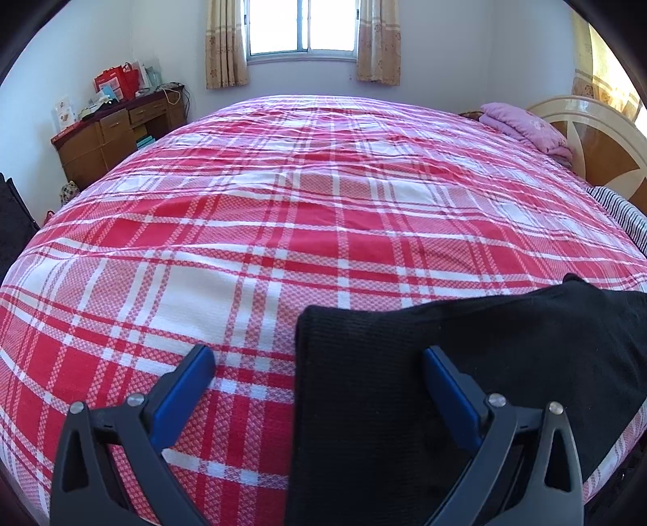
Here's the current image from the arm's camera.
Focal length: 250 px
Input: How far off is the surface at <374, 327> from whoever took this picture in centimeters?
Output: approximately 9.8 cm
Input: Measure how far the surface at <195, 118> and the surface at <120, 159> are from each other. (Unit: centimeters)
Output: approximately 102.9 cm
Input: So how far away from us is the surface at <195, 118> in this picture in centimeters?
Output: approximately 179.2 cm
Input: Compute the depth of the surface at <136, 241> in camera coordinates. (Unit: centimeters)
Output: approximately 15.3 cm
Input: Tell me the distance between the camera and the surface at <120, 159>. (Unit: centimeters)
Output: approximately 108.6 cm
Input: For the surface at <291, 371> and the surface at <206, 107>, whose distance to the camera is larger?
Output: the surface at <206, 107>
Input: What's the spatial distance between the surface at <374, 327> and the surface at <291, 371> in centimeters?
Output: approximately 4.2 cm
